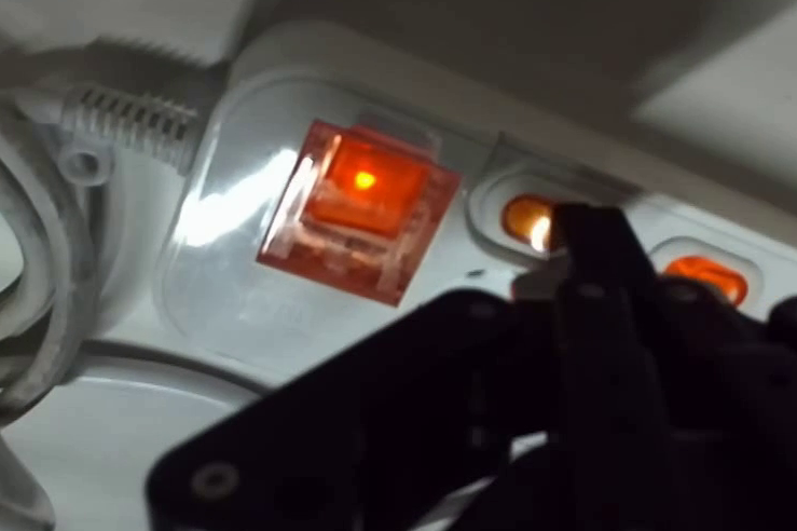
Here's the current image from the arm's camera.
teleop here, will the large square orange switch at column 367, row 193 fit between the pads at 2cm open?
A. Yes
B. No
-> B
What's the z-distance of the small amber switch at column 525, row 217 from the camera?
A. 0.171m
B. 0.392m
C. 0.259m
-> A
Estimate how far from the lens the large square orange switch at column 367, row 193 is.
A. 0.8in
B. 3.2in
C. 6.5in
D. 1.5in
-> C
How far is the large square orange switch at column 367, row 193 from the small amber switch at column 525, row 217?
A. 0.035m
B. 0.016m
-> A
